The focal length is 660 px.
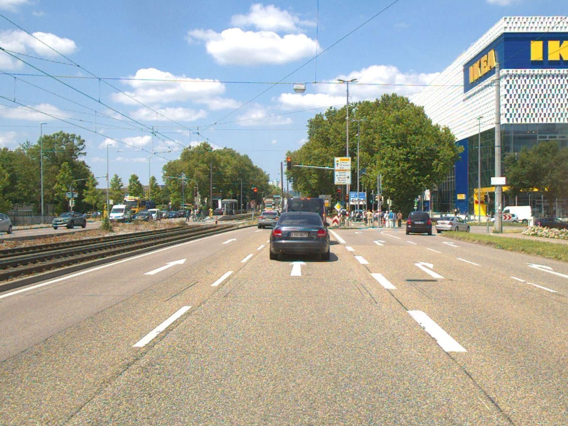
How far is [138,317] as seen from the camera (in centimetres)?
939

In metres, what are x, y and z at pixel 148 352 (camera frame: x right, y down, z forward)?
(-1.43, 1.41, 7.11)

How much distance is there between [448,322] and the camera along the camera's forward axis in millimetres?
8948

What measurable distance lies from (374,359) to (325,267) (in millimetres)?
11011

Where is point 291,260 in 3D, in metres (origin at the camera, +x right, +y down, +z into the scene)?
(0.22, 1.37, 19.93)

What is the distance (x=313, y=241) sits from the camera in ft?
63.7

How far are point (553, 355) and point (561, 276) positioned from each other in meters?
9.70

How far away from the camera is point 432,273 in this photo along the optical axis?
638 inches

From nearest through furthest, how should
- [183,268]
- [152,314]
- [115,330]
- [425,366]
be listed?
[425,366], [115,330], [152,314], [183,268]

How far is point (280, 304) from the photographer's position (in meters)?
10.7

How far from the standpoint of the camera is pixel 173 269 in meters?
16.9

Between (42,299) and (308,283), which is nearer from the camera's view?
(42,299)

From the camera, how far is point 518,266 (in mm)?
18420

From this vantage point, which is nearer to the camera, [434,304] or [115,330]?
[115,330]

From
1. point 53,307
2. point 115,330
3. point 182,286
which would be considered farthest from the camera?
point 182,286

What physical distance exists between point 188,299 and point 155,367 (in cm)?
481

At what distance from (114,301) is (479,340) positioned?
621cm

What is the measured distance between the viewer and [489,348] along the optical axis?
24.2 feet

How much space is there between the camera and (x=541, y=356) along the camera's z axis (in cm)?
691

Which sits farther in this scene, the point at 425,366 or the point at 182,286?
the point at 182,286

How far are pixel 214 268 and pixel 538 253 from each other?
509 inches

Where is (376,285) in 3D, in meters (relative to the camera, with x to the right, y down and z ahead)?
(1.89, 1.41, 13.46)

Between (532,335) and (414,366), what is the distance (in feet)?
8.12
